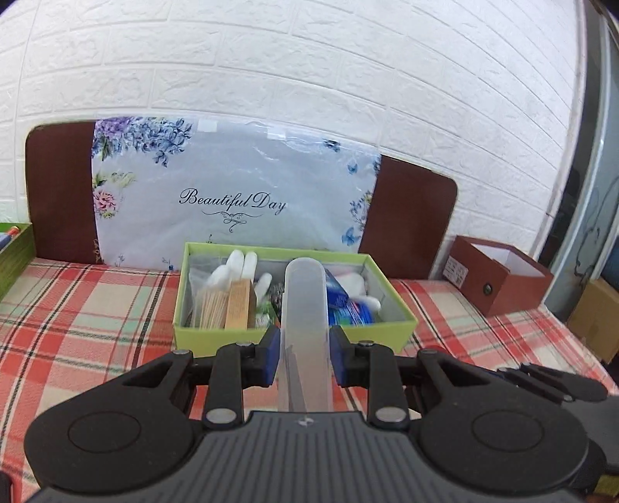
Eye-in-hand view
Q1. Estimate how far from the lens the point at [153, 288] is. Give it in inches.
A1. 16.0 in

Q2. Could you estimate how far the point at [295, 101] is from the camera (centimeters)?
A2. 40.7 cm

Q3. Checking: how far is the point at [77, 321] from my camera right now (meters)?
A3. 0.295 m

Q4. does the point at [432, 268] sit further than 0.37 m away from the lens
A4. yes

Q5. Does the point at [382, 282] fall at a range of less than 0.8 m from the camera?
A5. yes

